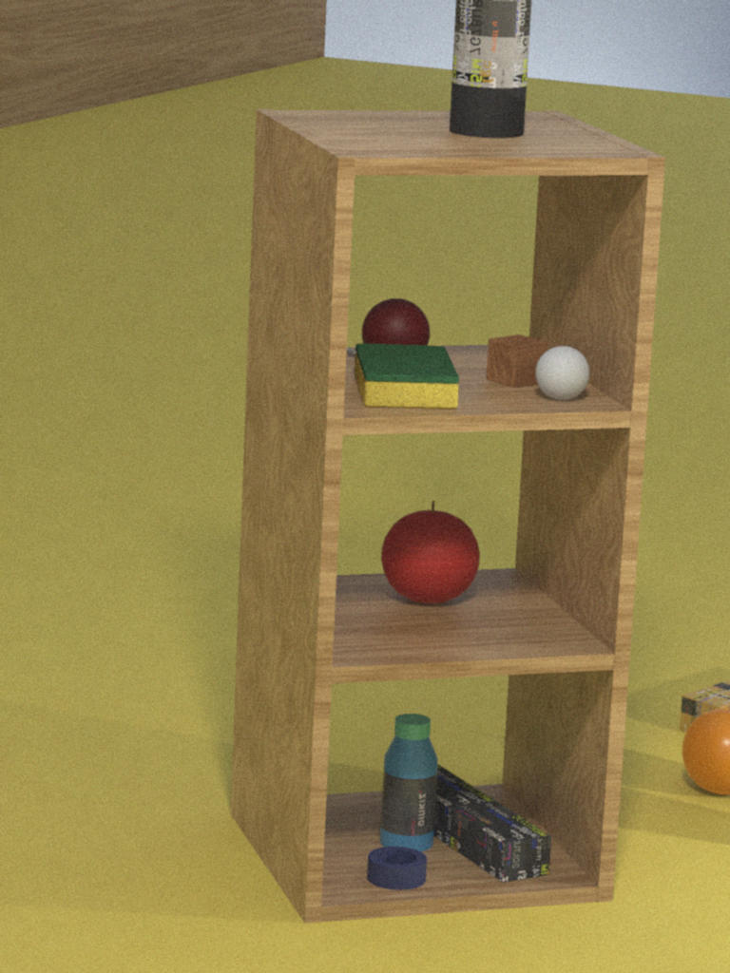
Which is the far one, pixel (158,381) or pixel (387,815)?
pixel (158,381)
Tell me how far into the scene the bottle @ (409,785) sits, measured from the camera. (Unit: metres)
2.61 meters
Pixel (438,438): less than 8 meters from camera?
yes
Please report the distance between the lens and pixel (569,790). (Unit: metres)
2.63 meters
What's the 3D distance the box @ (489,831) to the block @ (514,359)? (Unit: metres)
0.39 meters
